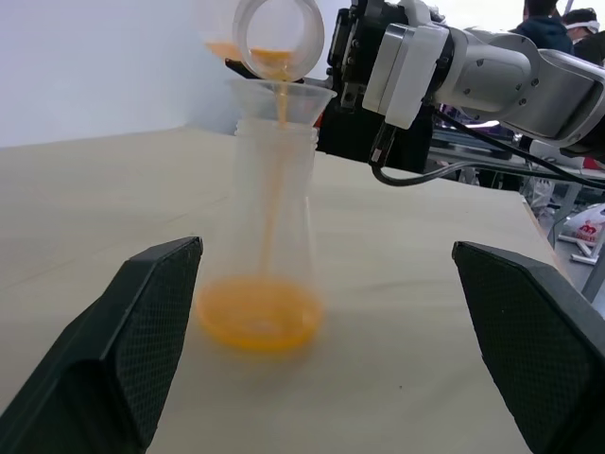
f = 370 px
From the camera's viewpoint, the closer of the point at (387, 26) and the point at (206, 320) is the point at (387, 26).
Seen from the camera, the point at (563, 64) lies at a depth of 23.8 centimetres.
Of the two, the point at (548, 92) and the point at (536, 376), the one nearest the camera is the point at (536, 376).
